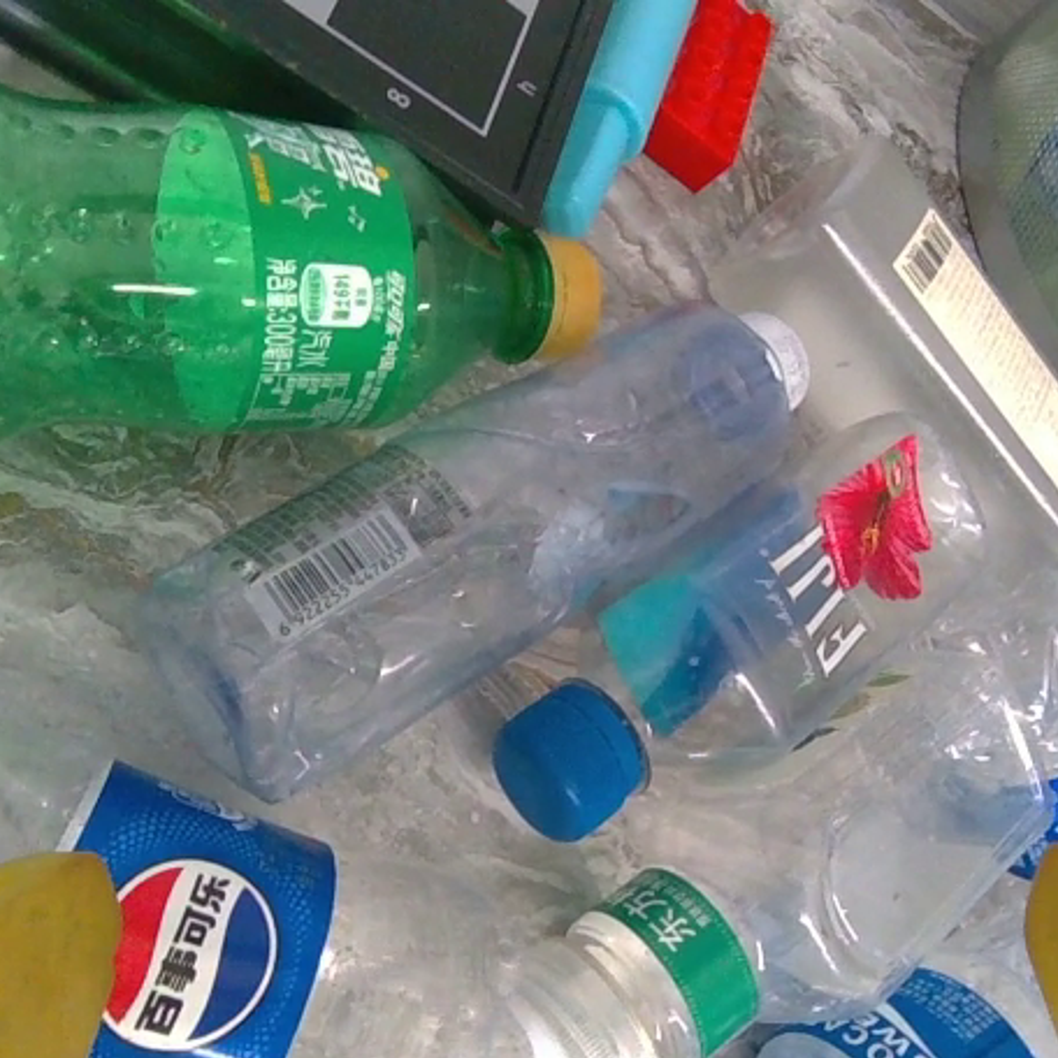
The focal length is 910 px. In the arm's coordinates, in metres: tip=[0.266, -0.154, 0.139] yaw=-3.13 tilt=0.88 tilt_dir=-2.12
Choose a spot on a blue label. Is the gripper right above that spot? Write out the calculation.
Blue label: pixel (226, 894)
Where the gripper would land: (327, 861)
Gap right in the picture ≈ -0.018 m
Gap up in the picture ≈ -0.004 m
Picture right, in the arm's axes = (cos(yaw), sin(yaw)) = (cos(-3.13), sin(-3.13)) = (-1.000, -0.012)
Picture up, in the arm's axes = (-sin(yaw), cos(yaw)) = (0.012, -1.000)
Move = gap right × picture right + gap up × picture up = -0.018 × (-1.000, -0.012) + (-0.004) × (0.012, -1.000) = (0.018, 0.004) m
New position = tip + move = (0.266, -0.154) + (0.018, 0.004) = (0.284, -0.150) m
Length of the move = √(0.018² + 0.004²) = 0.018 m
Lined up (within 0.02 m)? 0.018 < 0.02, so yes
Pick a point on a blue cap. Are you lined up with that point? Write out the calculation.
Blue cap: pixel (571, 755)
Where the gripper would land: (327, 861)
Gap right in the picture ≈ 0.053 m
Gap up in the picture ≈ 0.019 m
Picture right, in the arm's axes = (cos(yaw), sin(yaw)) = (cos(-3.13), sin(-3.13)) = (-1.000, -0.012)
Picture up, in the arm's axes = (-sin(yaw), cos(yaw)) = (0.012, -1.000)
Move = gap right × picture right + gap up × picture up = 0.053 × (-1.000, -0.012) + 0.019 × (0.012, -1.000) = (-0.053, -0.020) m
New position = tip + move = (0.266, -0.154) + (-0.053, -0.020) = (0.213, -0.174) m
Length of the move = √((-0.053)² + (-0.020)²) = 0.057 m
Lined up (within 0.02 m)? 0.057 ≥ 0.02, so no
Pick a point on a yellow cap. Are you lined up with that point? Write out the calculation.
Yellow cap: pixel (576, 267)
Where the gripper would land: (327, 861)
Gap right in the picture ≈ 0.052 m
Gap up in the picture ≈ 0.132 m
Picture right, in the arm's axes = (cos(yaw), sin(yaw)) = (cos(-3.13), sin(-3.13)) = (-1.000, -0.012)
Picture up, in the arm's axes = (-sin(yaw), cos(yaw)) = (0.012, -1.000)
Move = gap right × picture right + gap up × picture up = 0.052 × (-1.000, -0.012) + 0.132 × (0.012, -1.000) = (-0.050, -0.133) m
New position = tip + move = (0.266, -0.154) + (-0.050, -0.133) = (0.216, -0.287) m
Length of the move = √((-0.050)² + (-0.133)²) = 0.142 m
Lined up (within 0.02 m)? 0.142 ≥ 0.02, so no
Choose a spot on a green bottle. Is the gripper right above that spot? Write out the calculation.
Green bottle: pixel (24, 261)
Where the gripper would land: (327, 861)
Gap right in the picture ≈ -0.058 m
Gap up in the picture ≈ 0.090 m
Picture right, in the arm's axes = (cos(yaw), sin(yaw)) = (cos(-3.13), sin(-3.13)) = (-1.000, -0.012)
Picture up, in the arm's axes = (-sin(yaw), cos(yaw)) = (0.012, -1.000)
Move = gap right × picture right + gap up × picture up = -0.058 × (-1.000, -0.012) + 0.090 × (0.012, -1.000) = (0.059, -0.089) m
New position = tip + move = (0.266, -0.154) + (0.059, -0.089) = (0.325, -0.243) m
Length of the move = √(0.059² + (-0.089)²) = 0.107 m
Lined up (within 0.02 m)? 0.107 ≥ 0.02, so no
